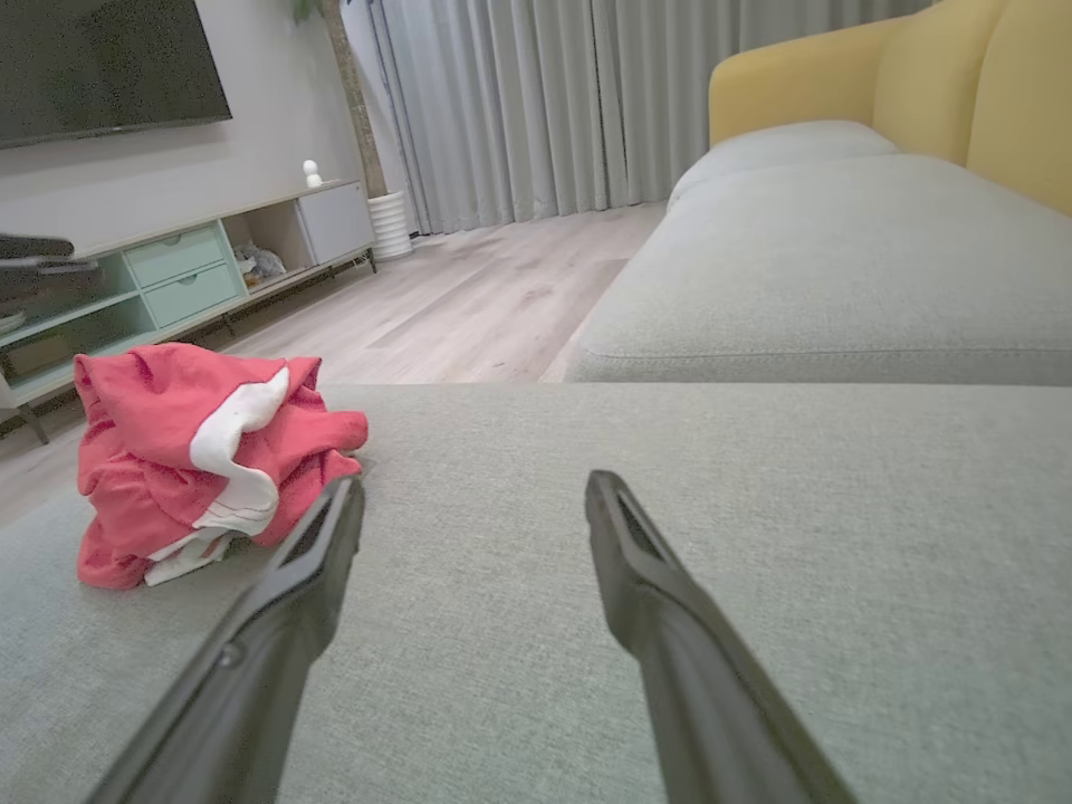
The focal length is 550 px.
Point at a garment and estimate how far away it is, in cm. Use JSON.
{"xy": [198, 459], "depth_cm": 25.3}
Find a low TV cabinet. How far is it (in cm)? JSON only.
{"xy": [174, 279], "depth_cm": 208.7}
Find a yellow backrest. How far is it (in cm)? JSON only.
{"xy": [1034, 113], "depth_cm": 81.4}
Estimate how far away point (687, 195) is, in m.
1.235
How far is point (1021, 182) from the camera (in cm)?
85.6
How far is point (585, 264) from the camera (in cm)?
230.0
